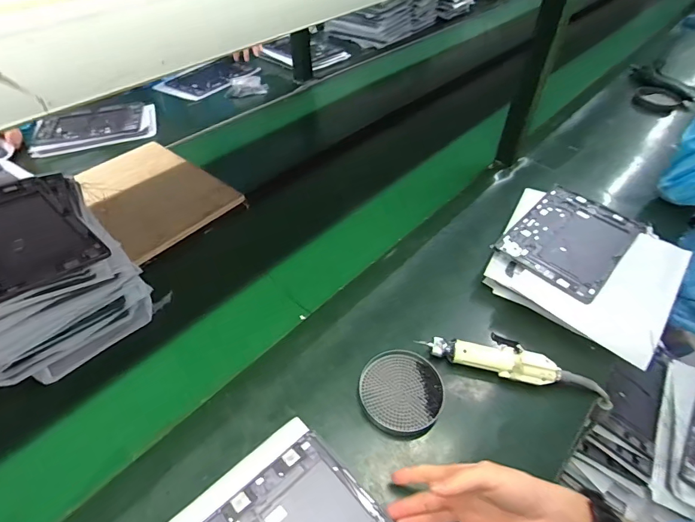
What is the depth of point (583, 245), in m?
0.73
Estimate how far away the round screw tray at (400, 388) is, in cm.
56.8
